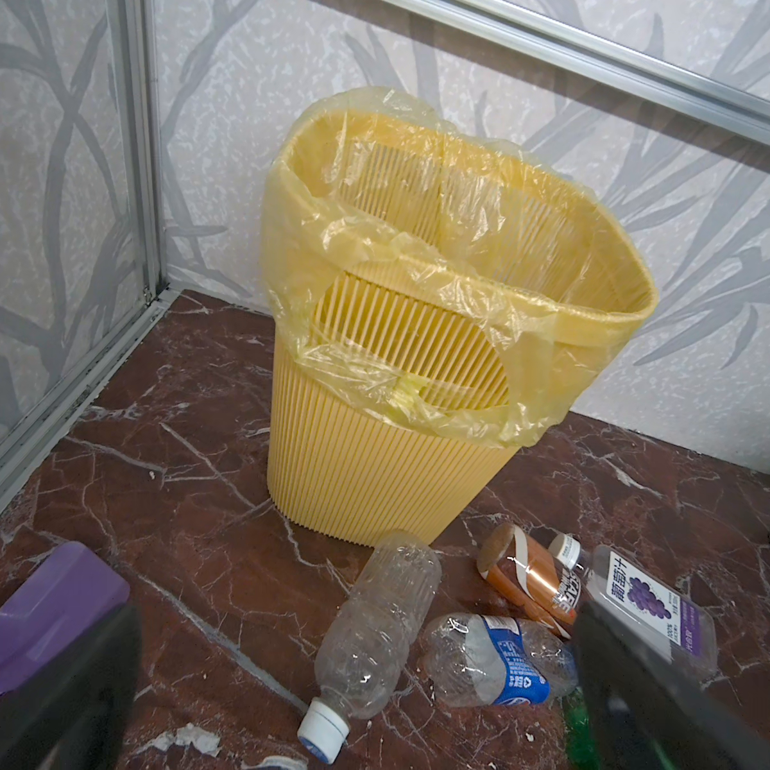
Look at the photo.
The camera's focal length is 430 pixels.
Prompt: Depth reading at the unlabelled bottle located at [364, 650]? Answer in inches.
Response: 12.5 in.

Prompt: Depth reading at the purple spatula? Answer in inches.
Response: 13.0 in.

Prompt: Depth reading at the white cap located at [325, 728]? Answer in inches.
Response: 11.5 in.

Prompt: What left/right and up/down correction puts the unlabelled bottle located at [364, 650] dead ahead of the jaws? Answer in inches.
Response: 0.4 in to the right and 8.6 in down.

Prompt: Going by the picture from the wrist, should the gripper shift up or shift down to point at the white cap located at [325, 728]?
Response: Down.

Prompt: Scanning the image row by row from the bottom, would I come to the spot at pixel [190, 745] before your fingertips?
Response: Yes.

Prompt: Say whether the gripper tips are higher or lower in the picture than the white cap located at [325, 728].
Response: Higher.

